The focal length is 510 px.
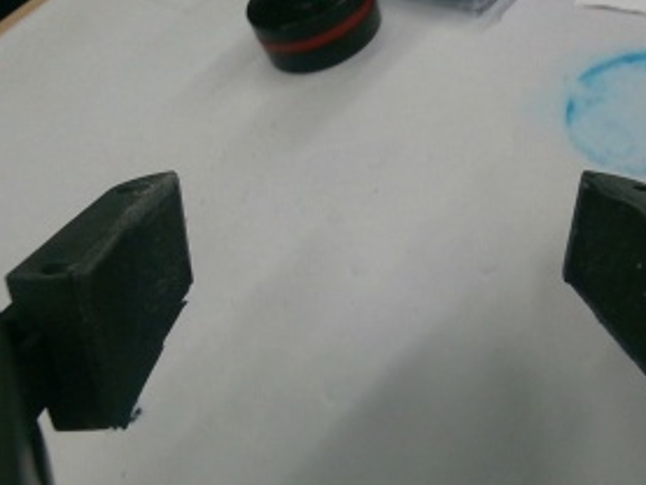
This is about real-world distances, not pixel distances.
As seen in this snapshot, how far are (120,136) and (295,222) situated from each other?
11.3cm

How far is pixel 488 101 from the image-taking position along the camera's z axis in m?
0.16

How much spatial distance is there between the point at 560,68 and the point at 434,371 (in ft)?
0.36

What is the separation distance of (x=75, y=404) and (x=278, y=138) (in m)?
0.13

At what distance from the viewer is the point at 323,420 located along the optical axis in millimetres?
125

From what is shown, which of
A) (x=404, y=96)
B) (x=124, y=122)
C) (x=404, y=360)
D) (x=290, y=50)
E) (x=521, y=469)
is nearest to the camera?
(x=521, y=469)

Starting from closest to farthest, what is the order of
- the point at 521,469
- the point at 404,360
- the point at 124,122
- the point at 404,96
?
the point at 521,469 → the point at 404,360 → the point at 404,96 → the point at 124,122

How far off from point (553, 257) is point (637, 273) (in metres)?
0.04

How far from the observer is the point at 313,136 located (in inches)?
7.26

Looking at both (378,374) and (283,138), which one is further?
(283,138)

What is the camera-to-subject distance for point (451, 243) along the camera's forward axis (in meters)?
0.14

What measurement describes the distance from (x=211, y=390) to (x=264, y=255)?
0.04m

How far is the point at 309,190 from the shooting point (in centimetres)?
17.0

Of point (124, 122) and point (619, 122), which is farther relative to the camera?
point (124, 122)

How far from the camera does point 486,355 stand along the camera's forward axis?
11.9 centimetres

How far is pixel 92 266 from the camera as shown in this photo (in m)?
0.07

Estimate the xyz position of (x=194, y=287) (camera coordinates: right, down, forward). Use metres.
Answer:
(-0.041, 0.014, 0.164)

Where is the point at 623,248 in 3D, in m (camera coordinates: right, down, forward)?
(0.052, 0.001, 0.084)

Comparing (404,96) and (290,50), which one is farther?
(290,50)

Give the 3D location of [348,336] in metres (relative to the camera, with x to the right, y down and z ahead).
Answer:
(0.007, 0.025, 0.135)

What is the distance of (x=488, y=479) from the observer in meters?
0.10

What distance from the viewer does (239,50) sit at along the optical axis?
0.24m

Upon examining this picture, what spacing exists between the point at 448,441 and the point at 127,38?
0.900ft
